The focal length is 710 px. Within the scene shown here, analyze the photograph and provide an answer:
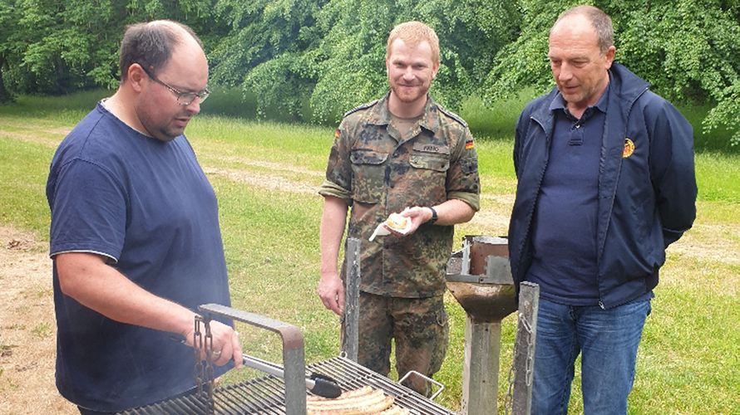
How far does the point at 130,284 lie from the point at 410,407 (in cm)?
108

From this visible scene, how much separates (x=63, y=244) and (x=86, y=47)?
83.5 feet

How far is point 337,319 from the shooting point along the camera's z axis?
230 inches

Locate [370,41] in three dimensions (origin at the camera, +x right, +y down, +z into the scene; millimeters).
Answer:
(10, -4068, 17391)

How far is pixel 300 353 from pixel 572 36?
167 centimetres

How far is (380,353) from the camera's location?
3.33 m

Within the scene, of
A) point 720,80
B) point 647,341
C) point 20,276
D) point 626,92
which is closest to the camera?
point 626,92

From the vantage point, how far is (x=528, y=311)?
2.25 metres

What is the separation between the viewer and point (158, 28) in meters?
2.12

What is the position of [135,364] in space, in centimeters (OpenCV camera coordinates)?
(-75, 50, 227)

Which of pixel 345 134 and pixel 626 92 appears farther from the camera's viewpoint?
pixel 345 134

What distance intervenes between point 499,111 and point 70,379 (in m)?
20.5

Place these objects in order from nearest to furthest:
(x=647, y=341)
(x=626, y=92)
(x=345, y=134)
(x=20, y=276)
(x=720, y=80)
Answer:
(x=626, y=92), (x=345, y=134), (x=647, y=341), (x=20, y=276), (x=720, y=80)

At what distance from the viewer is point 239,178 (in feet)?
39.3

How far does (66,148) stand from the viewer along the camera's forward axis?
80.4 inches

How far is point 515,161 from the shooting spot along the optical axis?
130 inches

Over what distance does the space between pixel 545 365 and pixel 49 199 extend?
2.03 m

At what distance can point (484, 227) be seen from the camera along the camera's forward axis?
28.5ft

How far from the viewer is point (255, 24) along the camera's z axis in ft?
71.9

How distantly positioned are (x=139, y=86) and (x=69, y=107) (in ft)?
88.1

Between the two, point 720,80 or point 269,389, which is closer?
point 269,389

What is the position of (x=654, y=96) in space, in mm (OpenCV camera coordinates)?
(1107, -431, 2756)

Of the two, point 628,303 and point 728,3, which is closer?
point 628,303
